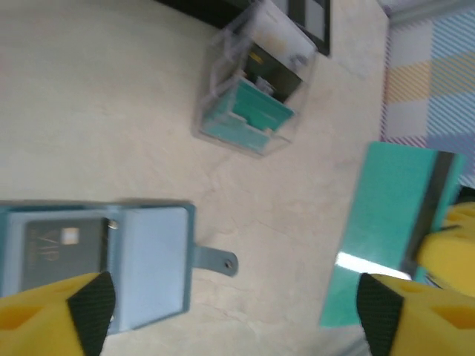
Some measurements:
### Looking at the image, does the dark card at (63, 248) sit to the right of the end effector?
Nope

### Gripper pointing at the holder at (148, 259) with under 2 in of offset from its axis?
Nope

### With 3 in more along my pointing direction, would I still be short of the holder at (148, 259)?
Yep

### Still short of the dark card at (63, 248) after the jaws advance 7.7 in straight ahead?
Nope

